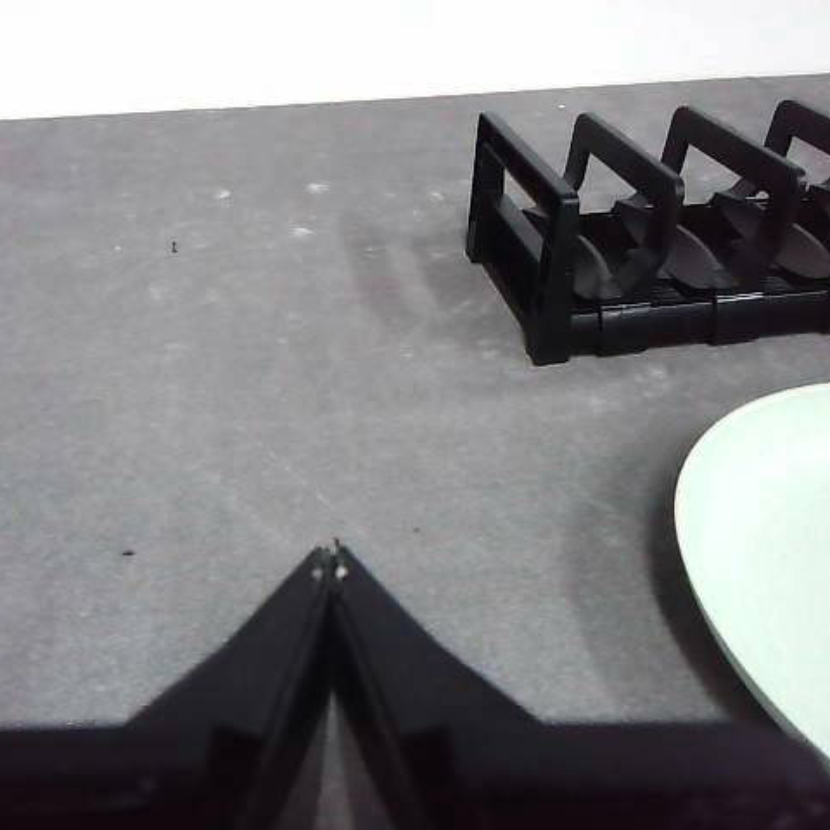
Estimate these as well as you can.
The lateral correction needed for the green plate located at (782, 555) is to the right.
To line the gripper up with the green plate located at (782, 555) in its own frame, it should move 15.0 cm right and 6.3 cm down.
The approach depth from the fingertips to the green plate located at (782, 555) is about 11.4 cm.
